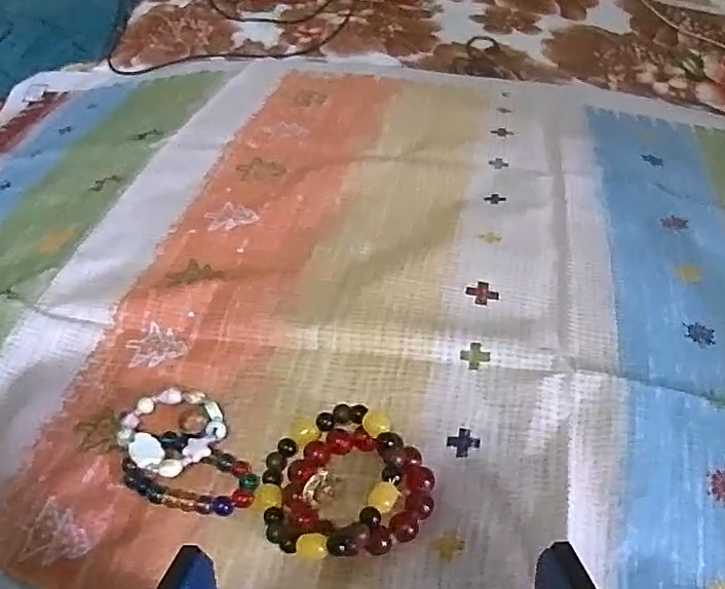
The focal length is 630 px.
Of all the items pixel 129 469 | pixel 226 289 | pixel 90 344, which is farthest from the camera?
pixel 226 289

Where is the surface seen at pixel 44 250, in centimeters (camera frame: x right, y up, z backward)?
(-24.7, 4.2, -45.2)

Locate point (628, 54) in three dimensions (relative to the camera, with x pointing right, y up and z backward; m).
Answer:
(0.321, 0.310, -0.697)

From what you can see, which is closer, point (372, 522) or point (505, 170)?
point (372, 522)

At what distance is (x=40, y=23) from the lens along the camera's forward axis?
0.775m

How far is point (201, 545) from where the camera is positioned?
268 millimetres

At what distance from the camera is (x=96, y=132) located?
0.610 m

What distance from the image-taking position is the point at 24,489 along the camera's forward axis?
0.937 feet

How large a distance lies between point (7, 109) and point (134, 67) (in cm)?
17.8

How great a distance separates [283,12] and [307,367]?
0.651 meters

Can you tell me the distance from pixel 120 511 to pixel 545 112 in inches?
20.42

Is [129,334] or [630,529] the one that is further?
[129,334]

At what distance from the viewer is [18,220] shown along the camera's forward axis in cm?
49.4

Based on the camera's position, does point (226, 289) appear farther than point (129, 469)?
Yes

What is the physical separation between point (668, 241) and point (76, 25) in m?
0.819

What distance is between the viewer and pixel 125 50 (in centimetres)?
79.5

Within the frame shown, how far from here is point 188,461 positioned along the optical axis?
0.299 meters

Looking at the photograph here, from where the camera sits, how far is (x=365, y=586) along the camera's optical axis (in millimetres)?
249

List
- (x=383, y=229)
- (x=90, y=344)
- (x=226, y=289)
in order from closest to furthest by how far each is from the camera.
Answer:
(x=90, y=344) → (x=226, y=289) → (x=383, y=229)

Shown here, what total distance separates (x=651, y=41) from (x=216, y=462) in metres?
0.729

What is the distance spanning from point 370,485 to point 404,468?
19mm

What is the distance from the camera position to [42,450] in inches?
12.11

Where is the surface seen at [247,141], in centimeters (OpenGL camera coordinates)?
(-10.2, 14.0, -55.3)
